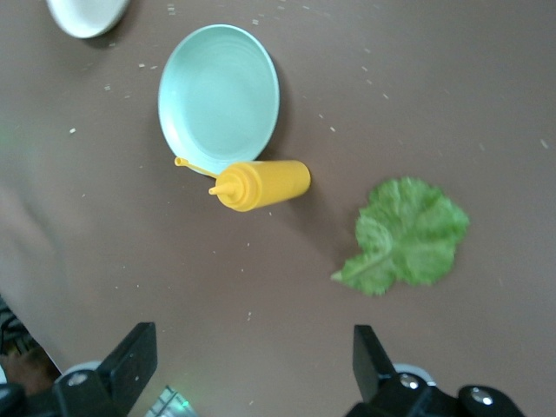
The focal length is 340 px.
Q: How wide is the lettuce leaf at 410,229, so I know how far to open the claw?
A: ~0.113m.
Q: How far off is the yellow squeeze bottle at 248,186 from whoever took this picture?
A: ~0.304m.
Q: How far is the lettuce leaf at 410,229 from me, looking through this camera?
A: ~0.383m.
